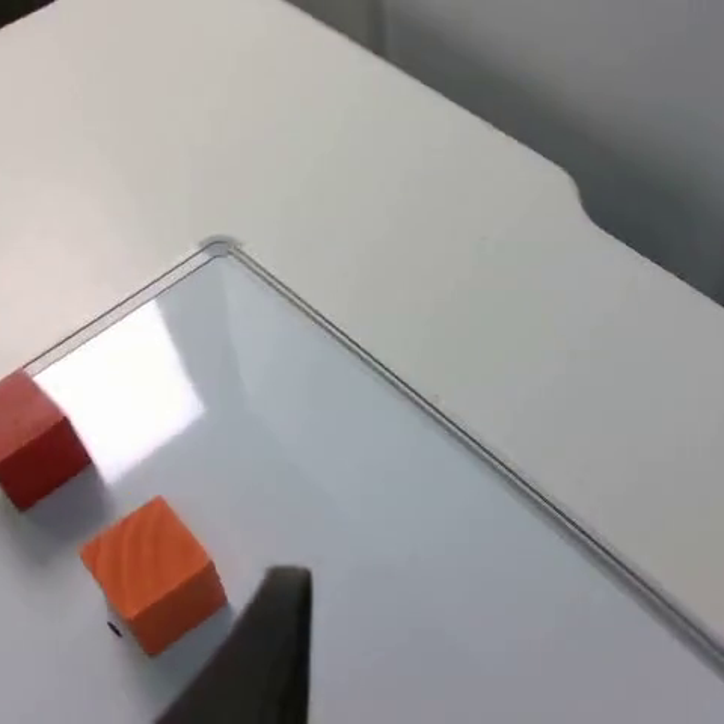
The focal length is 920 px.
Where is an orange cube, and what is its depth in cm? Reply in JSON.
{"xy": [154, 575], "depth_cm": 44.4}
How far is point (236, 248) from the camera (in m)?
0.653
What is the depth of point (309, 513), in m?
0.525
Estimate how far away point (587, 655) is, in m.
0.471
